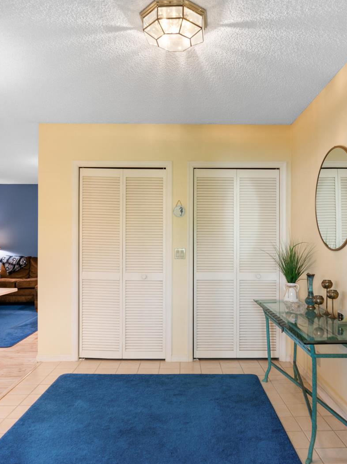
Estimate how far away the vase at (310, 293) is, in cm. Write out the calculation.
Endpoints: (309, 273), (309, 308)
True size ≈ 28.4 cm
Size in pixels = 308 - 273 = 35 px
Focal length ≈ 350 px
Depth = focal length × true size / size in pixels = 350 × 28.4 / 35 = 284.0 cm
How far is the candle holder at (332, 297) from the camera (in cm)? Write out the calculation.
Endpoints: (332, 288), (331, 318)
True size ≈ 20.9 cm
Size in pixels = √((332 - 331)² + (318 - 288)²) = 30 px
Depth = focal length × true size / size in pixels = 350 × 20.9 / 30 = 243.8 cm
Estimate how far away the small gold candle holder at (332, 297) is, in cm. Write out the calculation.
Endpoints: (332, 288), (332, 318)
True size ≈ 21.0 cm
Size in pixels = 318 - 288 = 30 px
Depth = focal length × true size / size in pixels = 350 × 21.0 / 30 = 245.0 cm
